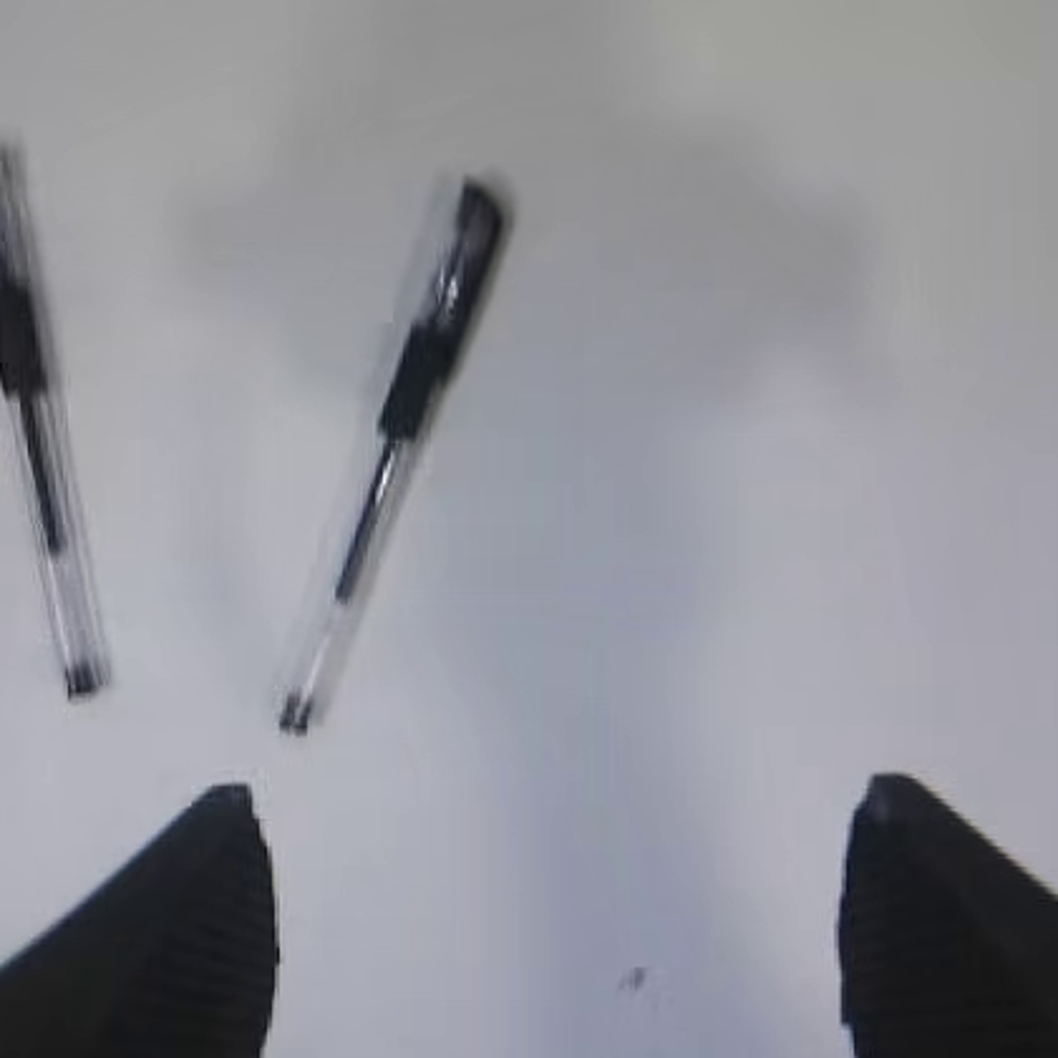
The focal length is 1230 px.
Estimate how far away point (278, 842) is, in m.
0.324
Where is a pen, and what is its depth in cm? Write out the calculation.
Position in the image: (434, 346)
Endpoints: (291, 732), (491, 191)
Apparent size = sqrt((491 - 291)^2 + (732 - 191)^2) = 577 px
Real size ≈ 14.4 cm
Depth = focal length * real size / apparent size = 1230 * 14.4 / 577 = 30.7 cm
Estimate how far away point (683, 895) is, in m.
0.309
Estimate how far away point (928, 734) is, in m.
0.299
